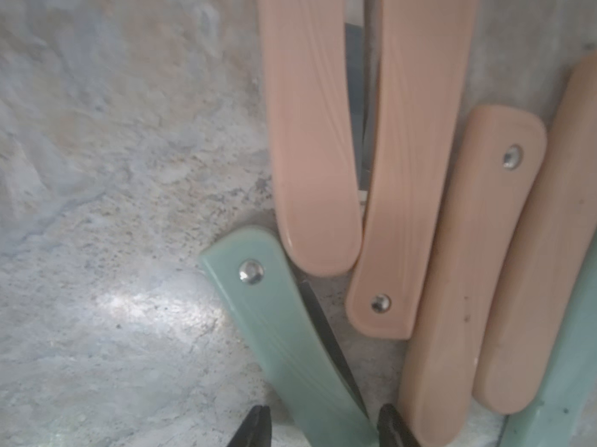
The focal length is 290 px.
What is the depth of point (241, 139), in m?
0.079
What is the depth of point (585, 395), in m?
0.098
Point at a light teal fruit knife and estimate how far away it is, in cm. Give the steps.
Location: (292, 343)
Edge pixels: (269, 382), (336, 344)
Size in the image = sqrt((336 - 269)^2 + (382 - 344)^2) = 77 px
Physical size ≈ 2.4 cm
Depth = focal length * physical size / size in the image = 290 * 2.4 / 77 = 9.0 cm
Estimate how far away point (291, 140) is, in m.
0.071
